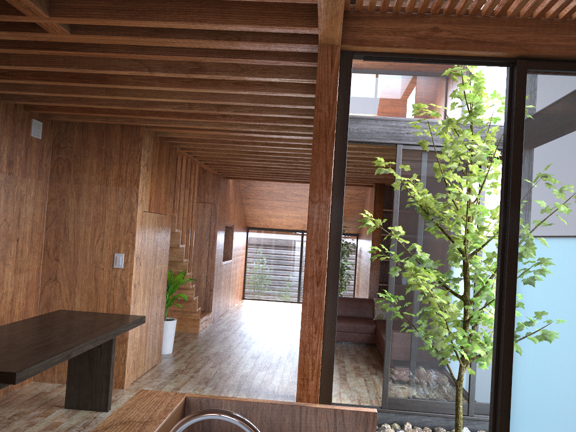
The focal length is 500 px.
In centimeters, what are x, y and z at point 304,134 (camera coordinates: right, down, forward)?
(7, -73, 435)

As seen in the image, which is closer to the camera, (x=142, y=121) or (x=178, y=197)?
(x=142, y=121)

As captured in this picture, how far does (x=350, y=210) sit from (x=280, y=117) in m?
6.15

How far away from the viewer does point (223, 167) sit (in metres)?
6.95

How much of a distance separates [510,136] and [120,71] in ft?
6.89

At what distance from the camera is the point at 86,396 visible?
12.4ft

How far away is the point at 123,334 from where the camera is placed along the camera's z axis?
4.35m

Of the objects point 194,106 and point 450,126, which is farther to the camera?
point 194,106

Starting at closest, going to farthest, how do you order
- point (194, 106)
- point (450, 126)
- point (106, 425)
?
point (106, 425), point (450, 126), point (194, 106)

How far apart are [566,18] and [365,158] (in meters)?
3.29

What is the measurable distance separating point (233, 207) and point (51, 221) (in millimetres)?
4619

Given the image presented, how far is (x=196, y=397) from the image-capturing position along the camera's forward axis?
4.78ft

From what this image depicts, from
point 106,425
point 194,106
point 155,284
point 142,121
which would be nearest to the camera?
point 106,425

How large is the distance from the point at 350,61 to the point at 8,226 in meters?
3.09

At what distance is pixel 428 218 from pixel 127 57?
2.05 m

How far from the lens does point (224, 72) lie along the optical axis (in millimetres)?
2798

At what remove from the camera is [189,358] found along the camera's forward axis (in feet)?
18.1

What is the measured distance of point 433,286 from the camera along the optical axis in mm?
2661

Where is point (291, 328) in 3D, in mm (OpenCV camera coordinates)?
(-69, 1687, 7656)

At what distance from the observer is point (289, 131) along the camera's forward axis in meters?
4.19

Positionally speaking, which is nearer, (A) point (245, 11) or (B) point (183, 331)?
(A) point (245, 11)

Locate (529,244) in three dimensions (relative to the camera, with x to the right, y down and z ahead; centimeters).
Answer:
(103, 11, 221)

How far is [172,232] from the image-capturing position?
575 centimetres
